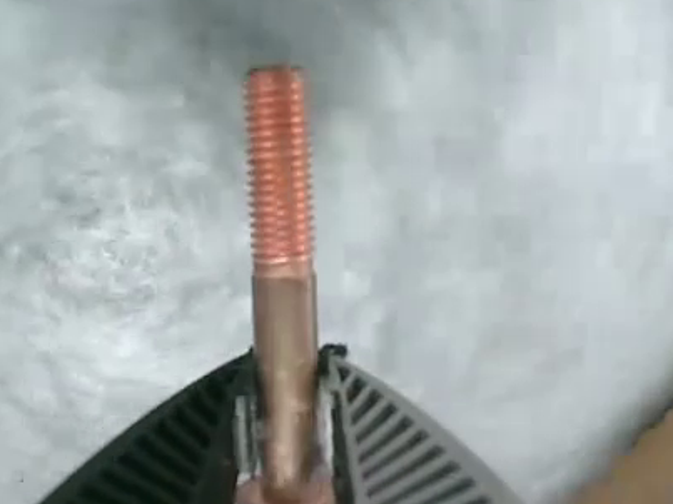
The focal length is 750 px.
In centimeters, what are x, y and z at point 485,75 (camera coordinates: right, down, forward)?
(3.3, -3.9, 17.2)

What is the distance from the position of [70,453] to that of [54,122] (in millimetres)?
79

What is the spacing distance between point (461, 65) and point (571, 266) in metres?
0.066

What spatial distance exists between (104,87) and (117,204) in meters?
0.024

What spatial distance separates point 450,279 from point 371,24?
67 millimetres

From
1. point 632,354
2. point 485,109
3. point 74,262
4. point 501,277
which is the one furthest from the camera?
point 632,354

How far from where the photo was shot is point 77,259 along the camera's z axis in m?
0.155

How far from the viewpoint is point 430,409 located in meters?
0.207

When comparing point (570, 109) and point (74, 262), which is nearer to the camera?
point (74, 262)

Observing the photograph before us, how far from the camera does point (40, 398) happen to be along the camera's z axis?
0.165 meters

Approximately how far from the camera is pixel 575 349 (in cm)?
21.7

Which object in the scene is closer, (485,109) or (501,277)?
(485,109)

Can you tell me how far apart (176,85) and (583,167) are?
10.3cm

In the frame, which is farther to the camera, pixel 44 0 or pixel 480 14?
pixel 480 14

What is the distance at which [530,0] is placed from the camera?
6.64 inches

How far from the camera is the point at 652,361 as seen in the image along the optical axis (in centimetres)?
23.1

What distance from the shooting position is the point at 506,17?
0.552ft

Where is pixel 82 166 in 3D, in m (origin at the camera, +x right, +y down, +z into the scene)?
(-0.051, -0.017, 0.148)

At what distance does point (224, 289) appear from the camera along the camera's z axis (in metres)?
0.170

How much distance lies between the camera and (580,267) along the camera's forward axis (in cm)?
20.5

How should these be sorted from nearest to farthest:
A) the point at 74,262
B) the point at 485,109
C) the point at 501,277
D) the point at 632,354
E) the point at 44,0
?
the point at 44,0, the point at 74,262, the point at 485,109, the point at 501,277, the point at 632,354

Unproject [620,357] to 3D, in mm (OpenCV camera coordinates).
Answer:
(82, 31, 225)

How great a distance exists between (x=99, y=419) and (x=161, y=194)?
0.057 m
